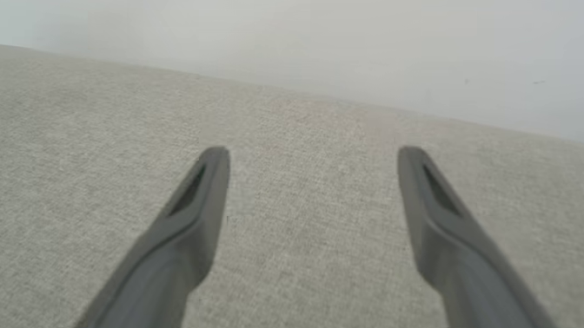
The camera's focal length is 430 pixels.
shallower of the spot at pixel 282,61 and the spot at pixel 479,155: The spot at pixel 479,155
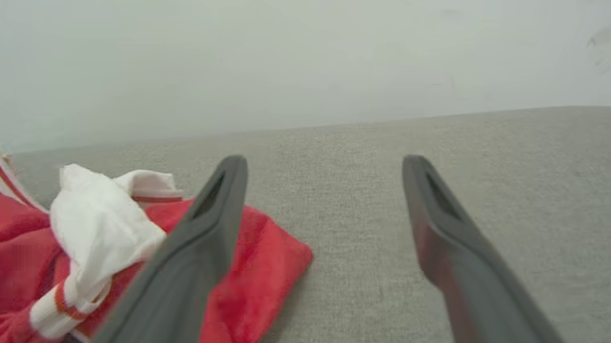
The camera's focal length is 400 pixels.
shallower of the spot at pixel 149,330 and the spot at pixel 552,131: The spot at pixel 149,330
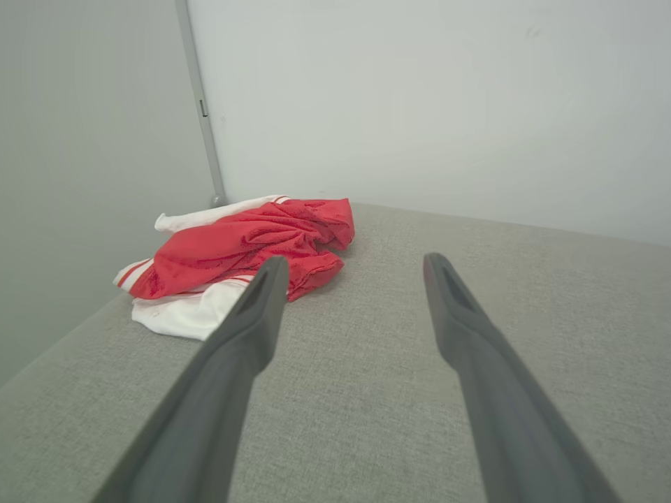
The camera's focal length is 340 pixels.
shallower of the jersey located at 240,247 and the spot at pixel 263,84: The jersey located at 240,247
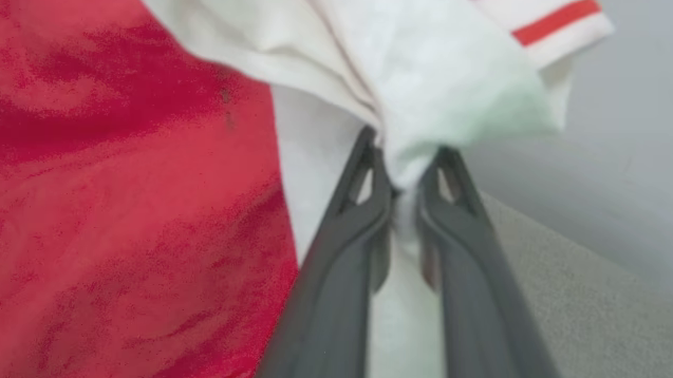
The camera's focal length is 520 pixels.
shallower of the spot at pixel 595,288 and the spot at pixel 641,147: The spot at pixel 595,288
